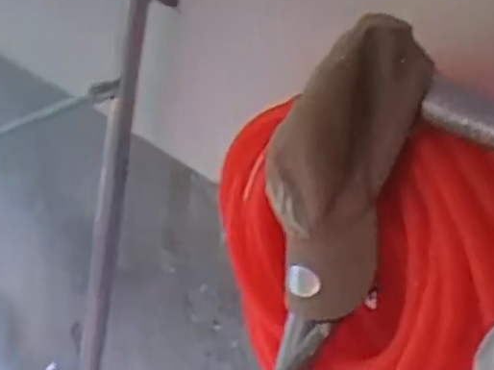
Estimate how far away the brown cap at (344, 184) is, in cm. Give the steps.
Endpoints: (379, 13), (292, 312)
True span ~ 31.5 cm
Span in the image = sqrt((379 - 292)**2 + (312 - 13)**2) = 311 px
Focal length ~ 720 px
Depth = focal length * true span / span in the image = 720 * 31.5 / 311 = 72.9 cm
